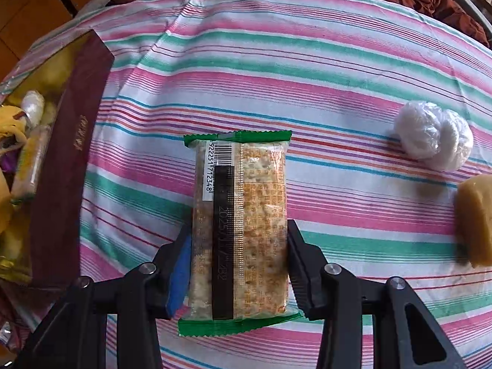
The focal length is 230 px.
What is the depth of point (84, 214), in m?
0.159
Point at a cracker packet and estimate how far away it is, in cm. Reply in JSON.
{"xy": [239, 261], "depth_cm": 9.6}
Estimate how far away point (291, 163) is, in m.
0.149
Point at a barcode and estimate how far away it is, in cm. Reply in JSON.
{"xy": [224, 152], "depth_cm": 11.5}
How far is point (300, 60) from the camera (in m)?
0.186
